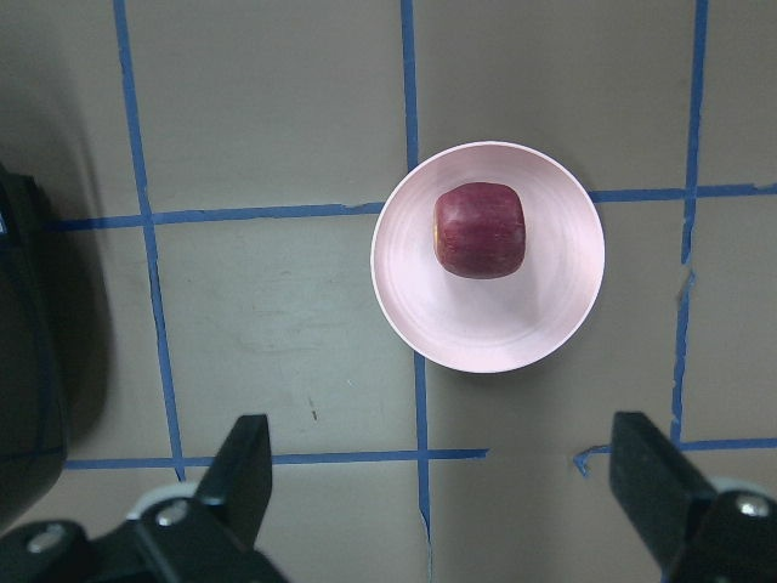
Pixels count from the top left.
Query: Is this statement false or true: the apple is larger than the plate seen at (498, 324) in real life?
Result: false
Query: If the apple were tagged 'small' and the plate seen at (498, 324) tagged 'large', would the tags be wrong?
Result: no
